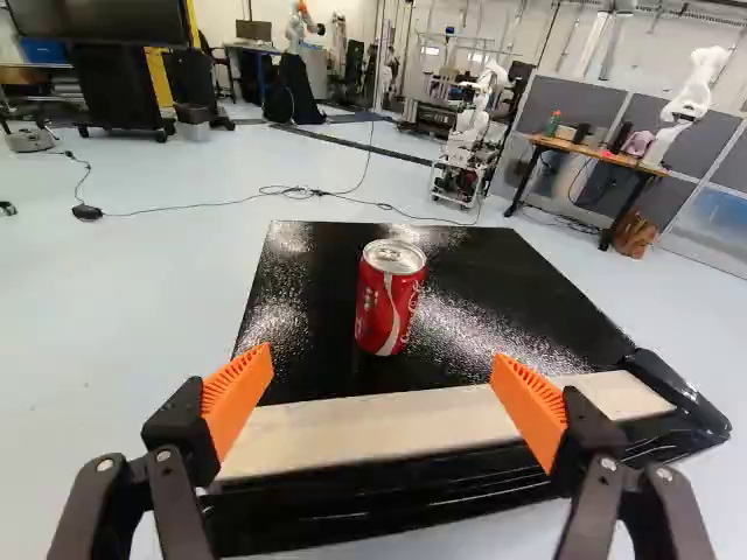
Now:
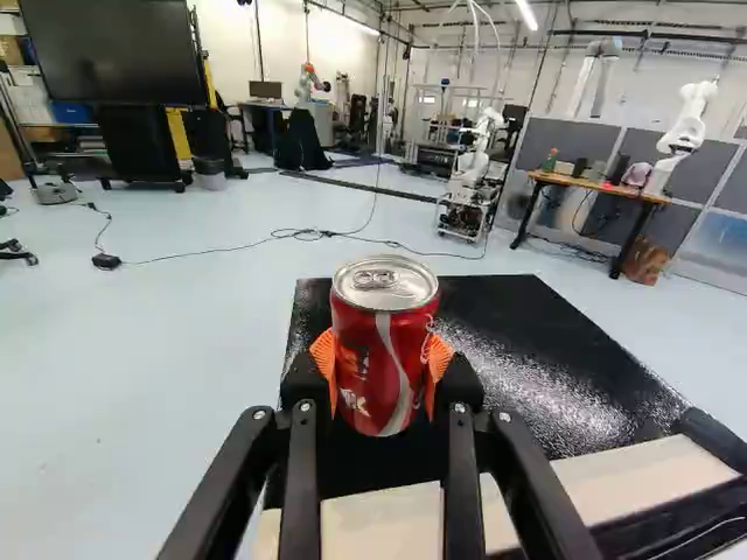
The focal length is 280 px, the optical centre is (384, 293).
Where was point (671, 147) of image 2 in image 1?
[674, 115]
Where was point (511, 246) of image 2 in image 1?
[505, 214]
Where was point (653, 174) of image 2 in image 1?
[653, 144]
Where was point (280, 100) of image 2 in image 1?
[270, 43]
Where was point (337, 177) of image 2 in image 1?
[330, 134]
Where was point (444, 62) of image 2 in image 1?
[449, 8]
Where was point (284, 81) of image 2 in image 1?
[273, 21]
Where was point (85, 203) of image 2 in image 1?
[63, 151]
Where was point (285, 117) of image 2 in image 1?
[275, 62]
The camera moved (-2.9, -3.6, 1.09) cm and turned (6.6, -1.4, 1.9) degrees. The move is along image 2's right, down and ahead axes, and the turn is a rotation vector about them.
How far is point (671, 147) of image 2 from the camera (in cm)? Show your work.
Match in image 1: (674, 115)
Lens distortion: too large to triangulate
Depth by eye ≈ 187.6 cm
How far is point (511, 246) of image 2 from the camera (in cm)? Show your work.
Match in image 1: (505, 214)
Lens distortion: small
With the camera's turn undone = (505, 214) rotated by (-6.6, 1.4, -1.9) degrees = (508, 243)
Parallax in x = 508 − 511 = -3 px, too small to triangulate
Depth by eye ≈ 291.6 cm
